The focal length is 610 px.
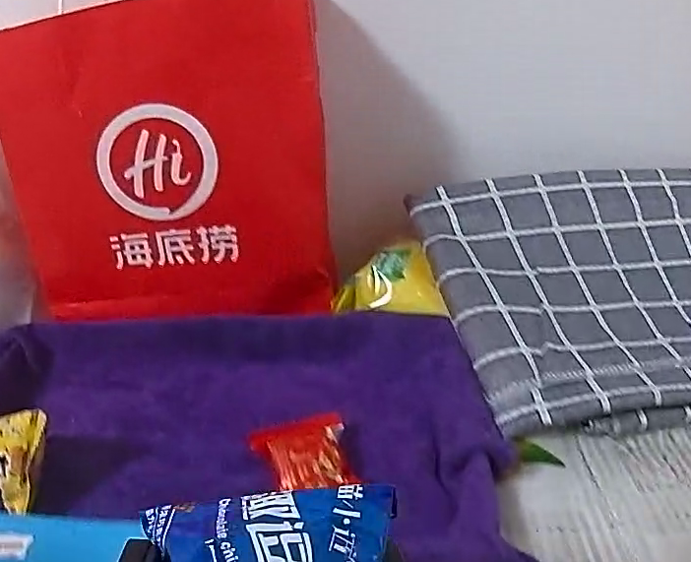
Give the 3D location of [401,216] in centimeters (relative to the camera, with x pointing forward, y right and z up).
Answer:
(53.4, 4.9, 5.8)

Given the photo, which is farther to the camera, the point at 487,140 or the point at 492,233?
the point at 487,140

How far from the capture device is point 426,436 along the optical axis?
356mm

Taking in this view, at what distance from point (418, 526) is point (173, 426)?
17.4 cm

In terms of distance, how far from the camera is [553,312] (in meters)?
0.419

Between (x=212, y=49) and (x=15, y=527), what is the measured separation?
0.981ft

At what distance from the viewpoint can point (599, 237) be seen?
474 mm

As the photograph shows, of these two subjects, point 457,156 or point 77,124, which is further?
point 457,156

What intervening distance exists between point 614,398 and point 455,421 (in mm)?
107

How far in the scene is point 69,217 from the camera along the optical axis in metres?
0.407

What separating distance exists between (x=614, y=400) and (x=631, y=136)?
28.2 cm

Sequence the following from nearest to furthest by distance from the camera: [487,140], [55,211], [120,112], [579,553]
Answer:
[579,553] → [120,112] → [55,211] → [487,140]

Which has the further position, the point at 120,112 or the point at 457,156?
the point at 457,156

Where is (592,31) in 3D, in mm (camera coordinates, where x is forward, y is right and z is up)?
(468, 216, 223)

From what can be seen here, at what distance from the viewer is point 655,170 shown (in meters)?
0.503

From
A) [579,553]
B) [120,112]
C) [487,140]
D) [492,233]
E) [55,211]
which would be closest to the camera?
[579,553]

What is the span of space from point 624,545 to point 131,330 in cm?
36.5

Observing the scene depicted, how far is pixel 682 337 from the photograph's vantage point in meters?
0.410

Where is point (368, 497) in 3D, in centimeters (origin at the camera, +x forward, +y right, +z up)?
(10.8, 0.5, -4.0)

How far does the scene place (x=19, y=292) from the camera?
0.447 meters

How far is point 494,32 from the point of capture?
46.9 cm

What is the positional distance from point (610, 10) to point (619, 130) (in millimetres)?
111

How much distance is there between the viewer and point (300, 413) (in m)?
0.384
